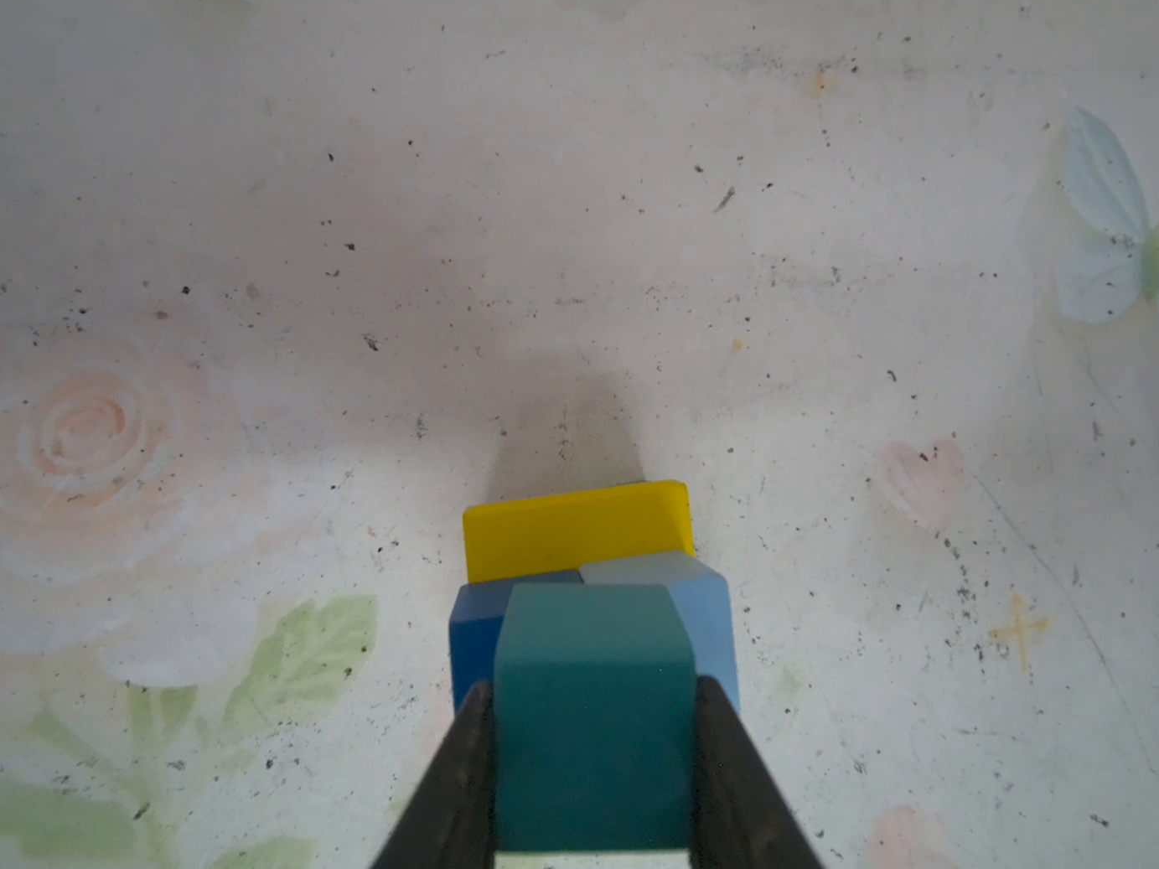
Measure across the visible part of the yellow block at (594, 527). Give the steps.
True span ≈ 6.0 cm
Opposite edges: (465, 545), (689, 515)
Span in the image = √((689 − 465)² + (545 − 515)²) = 226 px
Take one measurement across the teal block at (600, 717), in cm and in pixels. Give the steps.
True span ≈ 2.9 cm
Opposite edges: (495, 717), (693, 717)
Span in the image = 693 − 495 = 198 px
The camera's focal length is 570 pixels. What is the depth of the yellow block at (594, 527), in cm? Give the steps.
Depth = focal length × true span / span in the image = 570 × 6.0 / 226 = 15.1 cm
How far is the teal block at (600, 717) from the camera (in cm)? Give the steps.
Depth = focal length × true span / span in the image = 570 × 2.9 / 198 = 8.3 cm
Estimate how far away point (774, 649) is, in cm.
20.1
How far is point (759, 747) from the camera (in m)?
0.20
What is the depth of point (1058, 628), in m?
0.22
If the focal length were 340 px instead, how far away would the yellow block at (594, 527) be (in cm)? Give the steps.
Depth = focal length × true span / span in the image = 340 × 6.0 / 226 = 9.0 cm
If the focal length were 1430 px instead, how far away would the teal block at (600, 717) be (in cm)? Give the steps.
Depth = focal length × true span / span in the image = 1430 × 2.9 / 198 = 20.9 cm
